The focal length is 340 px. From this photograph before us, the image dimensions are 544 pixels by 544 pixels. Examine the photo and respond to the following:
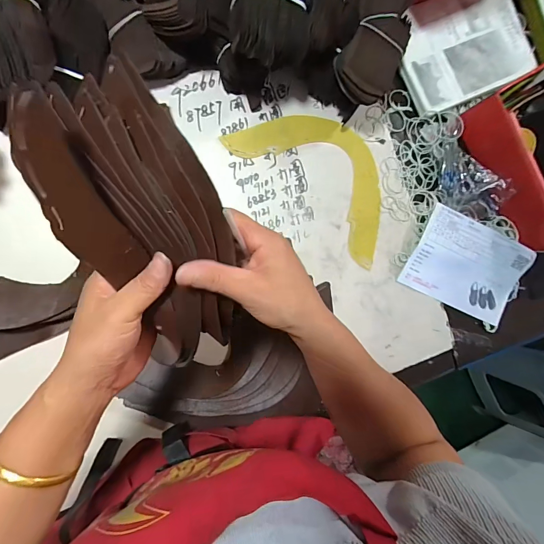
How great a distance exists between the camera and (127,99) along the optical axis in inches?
9.84

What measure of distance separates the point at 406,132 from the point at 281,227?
279 mm

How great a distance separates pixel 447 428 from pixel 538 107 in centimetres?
139.7

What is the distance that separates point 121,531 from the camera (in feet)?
0.697

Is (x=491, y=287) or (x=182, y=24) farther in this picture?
(x=491, y=287)

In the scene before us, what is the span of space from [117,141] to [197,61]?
36.7cm

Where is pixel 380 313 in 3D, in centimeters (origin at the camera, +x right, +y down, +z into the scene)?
(18.6, 7.1, 57.9)

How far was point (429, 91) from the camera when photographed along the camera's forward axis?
1.875 feet

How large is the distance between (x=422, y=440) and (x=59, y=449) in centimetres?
31.3

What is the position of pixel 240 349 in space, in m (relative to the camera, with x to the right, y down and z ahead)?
(-0.049, 0.118, 0.521)

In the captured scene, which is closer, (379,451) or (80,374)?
(80,374)

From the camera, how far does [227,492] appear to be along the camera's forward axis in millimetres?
225

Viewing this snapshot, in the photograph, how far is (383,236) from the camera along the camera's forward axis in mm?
581

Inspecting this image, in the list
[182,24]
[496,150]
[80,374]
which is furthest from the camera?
[496,150]

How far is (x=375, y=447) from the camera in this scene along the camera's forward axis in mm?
323

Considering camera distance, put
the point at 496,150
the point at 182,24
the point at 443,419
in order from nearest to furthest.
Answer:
the point at 182,24 → the point at 496,150 → the point at 443,419

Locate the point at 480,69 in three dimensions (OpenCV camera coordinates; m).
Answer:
(0.366, -0.357, 0.598)

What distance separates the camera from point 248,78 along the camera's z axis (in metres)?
0.509

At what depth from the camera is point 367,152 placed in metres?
0.573

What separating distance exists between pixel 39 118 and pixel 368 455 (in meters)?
0.380

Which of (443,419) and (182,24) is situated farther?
(443,419)

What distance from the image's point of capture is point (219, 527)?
20.3cm

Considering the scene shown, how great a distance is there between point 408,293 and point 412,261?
0.054 m
